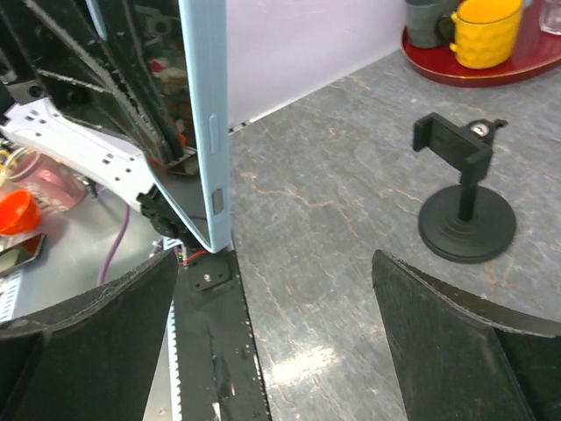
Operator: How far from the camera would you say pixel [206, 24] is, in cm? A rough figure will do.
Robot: Its depth is about 8 cm.
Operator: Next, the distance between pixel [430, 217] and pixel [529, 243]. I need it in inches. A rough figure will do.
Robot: Around 4 in, point to point.
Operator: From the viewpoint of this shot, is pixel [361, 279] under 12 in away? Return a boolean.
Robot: false
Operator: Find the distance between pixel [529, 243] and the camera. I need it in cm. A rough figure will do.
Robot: 40 cm.
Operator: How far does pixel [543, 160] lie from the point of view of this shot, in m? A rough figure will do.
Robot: Its depth is about 0.45 m.
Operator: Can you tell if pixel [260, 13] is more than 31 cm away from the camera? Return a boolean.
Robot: true
